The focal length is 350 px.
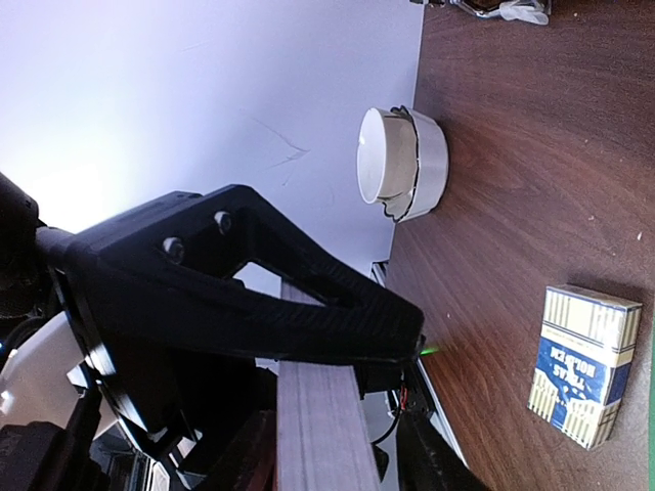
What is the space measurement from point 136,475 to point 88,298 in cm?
517.6

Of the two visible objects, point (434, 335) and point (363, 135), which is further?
point (363, 135)

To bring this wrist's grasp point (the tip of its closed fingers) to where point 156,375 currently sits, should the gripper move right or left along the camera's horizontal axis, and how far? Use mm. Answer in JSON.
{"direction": "left", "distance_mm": 58}

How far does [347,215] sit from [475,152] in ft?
0.989

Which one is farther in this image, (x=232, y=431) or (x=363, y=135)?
(x=363, y=135)

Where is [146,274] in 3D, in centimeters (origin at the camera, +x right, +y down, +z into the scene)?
(-4.2, 0.7, 7.0)

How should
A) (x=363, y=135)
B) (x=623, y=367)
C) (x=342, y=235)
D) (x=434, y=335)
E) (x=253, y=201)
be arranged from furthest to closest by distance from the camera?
(x=342, y=235) → (x=363, y=135) → (x=434, y=335) → (x=623, y=367) → (x=253, y=201)

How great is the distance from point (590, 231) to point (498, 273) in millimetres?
108

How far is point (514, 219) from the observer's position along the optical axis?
259 millimetres

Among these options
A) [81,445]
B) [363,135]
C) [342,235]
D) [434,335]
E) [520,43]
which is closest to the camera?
[81,445]

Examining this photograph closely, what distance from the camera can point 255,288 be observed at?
0.631 m

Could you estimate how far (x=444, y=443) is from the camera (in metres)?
0.071

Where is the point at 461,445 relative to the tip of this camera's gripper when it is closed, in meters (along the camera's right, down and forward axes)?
(0.140, 0.168, 0.228)

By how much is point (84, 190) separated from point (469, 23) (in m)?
0.619

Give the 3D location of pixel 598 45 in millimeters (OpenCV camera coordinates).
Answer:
(167, -125, 149)

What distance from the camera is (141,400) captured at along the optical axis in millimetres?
91

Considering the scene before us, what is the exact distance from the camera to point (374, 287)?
0.289 ft

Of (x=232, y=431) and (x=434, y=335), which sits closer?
(x=232, y=431)

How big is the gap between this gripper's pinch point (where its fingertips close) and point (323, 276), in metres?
0.046

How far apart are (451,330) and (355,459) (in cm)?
34.2

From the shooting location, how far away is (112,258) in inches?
2.73

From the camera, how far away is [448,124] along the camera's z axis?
35.7 centimetres

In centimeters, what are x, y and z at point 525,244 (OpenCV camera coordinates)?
(15.2, 0.1, 24.5)

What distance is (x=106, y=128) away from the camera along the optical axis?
449mm

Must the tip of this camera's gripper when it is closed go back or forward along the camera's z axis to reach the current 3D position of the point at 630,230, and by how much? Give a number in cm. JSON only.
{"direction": "forward", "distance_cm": 5.4}

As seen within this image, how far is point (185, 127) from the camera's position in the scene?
1.560 feet

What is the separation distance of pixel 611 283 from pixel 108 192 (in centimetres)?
65.4
